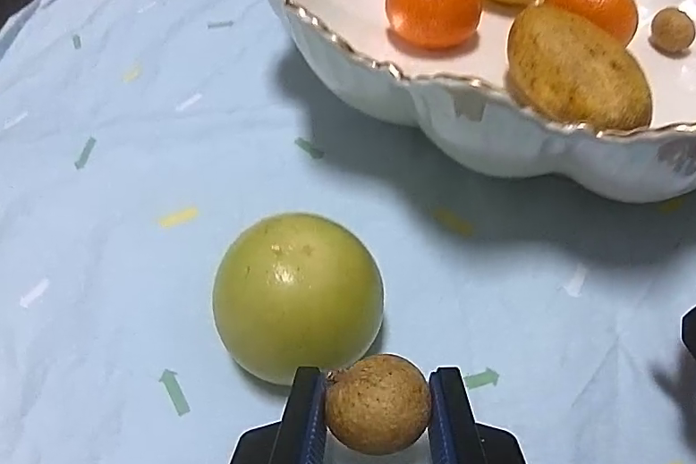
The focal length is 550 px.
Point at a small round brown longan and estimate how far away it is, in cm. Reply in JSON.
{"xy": [378, 404], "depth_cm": 10.5}
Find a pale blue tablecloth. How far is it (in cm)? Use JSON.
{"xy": [25, 210], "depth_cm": 19.4}
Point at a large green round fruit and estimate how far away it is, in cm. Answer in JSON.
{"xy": [298, 310], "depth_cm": 13.2}
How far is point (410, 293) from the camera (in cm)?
17.6
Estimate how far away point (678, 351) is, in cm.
15.9
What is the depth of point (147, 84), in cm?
24.5
